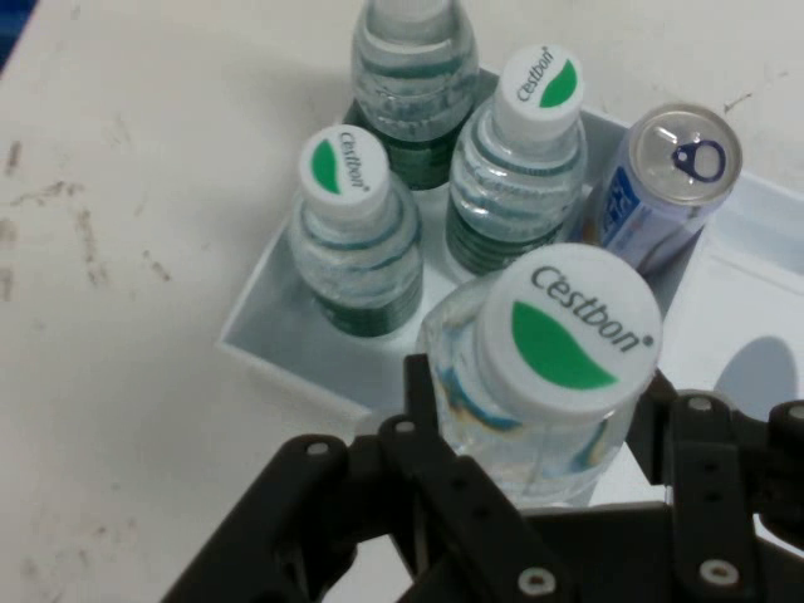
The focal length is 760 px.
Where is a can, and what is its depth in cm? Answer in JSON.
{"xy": [673, 172], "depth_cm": 32.5}
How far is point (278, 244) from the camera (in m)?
0.376
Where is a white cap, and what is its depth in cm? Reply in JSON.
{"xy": [540, 88], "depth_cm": 27.0}
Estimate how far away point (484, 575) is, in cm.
9.5
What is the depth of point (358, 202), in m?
0.264
